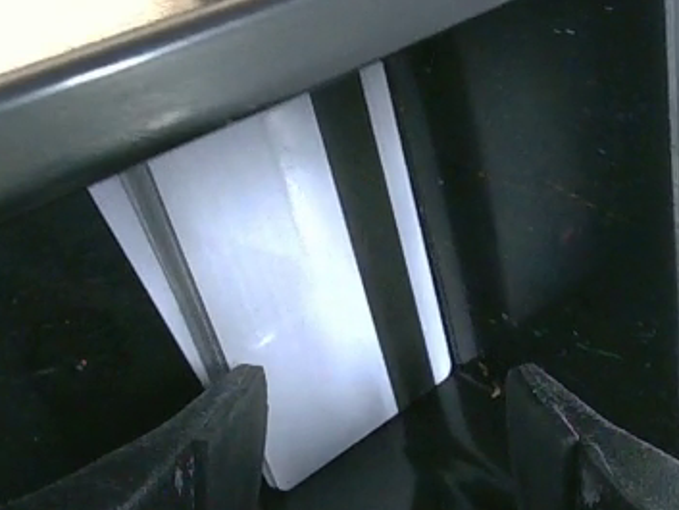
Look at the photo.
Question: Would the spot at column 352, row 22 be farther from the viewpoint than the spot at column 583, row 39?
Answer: No

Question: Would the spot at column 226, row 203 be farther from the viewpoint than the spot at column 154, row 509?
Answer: Yes

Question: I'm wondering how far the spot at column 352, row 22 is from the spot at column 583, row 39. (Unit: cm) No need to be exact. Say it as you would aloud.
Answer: Six centimetres

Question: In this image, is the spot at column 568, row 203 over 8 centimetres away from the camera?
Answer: Yes

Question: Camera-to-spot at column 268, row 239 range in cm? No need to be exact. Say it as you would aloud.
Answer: Fifteen centimetres

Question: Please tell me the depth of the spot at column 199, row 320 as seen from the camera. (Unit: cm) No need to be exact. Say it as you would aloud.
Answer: Fifteen centimetres

